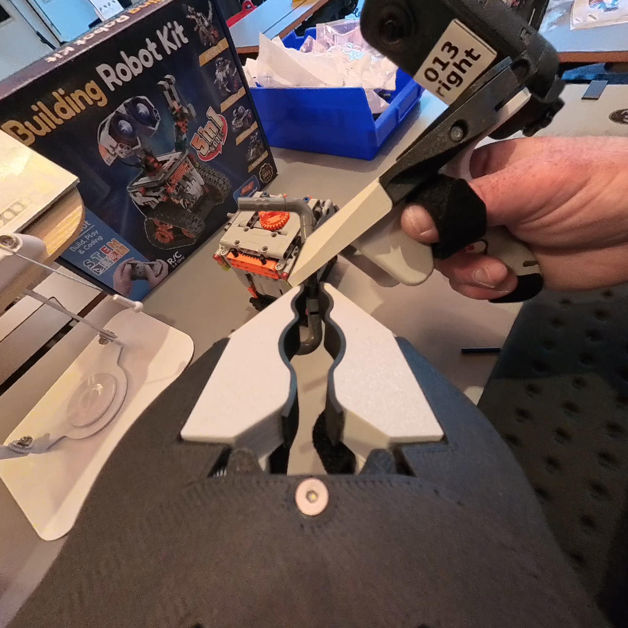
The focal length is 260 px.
[INFO] the dark kit box near 136,136 distance from pixel 485,432: 15.7 inches
[INFO] the bent grey tube near 271,203 z-depth: 5.5 inches
[INFO] pixel 22,20 observed depth: 159.1 inches
[INFO] farther of the dark dotted mat near 560,408 and the dark kit box near 136,136: the dark kit box
[INFO] pixel 523,461 observed depth: 7.1 inches
[INFO] depth to pixel 269,30: 70.1 inches
[INFO] depth of pixel 485,432: 2.5 inches
